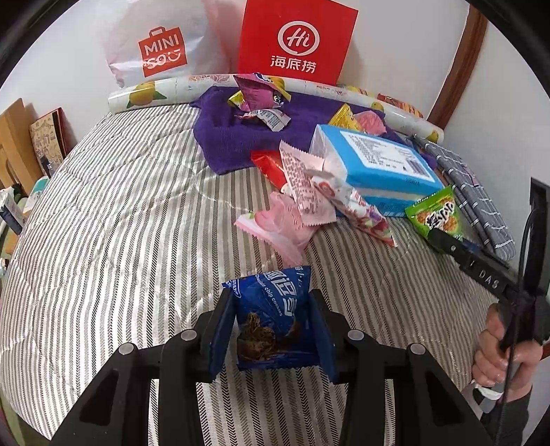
### Need to know the nearer one: pixel (165, 79) or pixel (209, 331). Answer in a sentence.
That would be pixel (209, 331).

### Compared with pixel (395, 150), is pixel (337, 238) closer to the camera? True or false?
true

### How far off is pixel (303, 386) from pixel (395, 150) in centimetres? Answer in a sentence.
I'd say 25.2 centimeters.

### how far behind pixel (303, 386), depth-wise, is pixel (365, 192) in centimetres? Tell me briefly.
About 7.9 centimeters.

### Tell me the distance from the viewpoint to pixel (395, 92). Give it in centimetres. Tell me briefly.
Maybe 52.2 centimeters.

### Quick check: how far is pixel (209, 331) from pixel (337, 238) in centimetres? Tell me briefly.
Roughly 14.3 centimeters in a straight line.

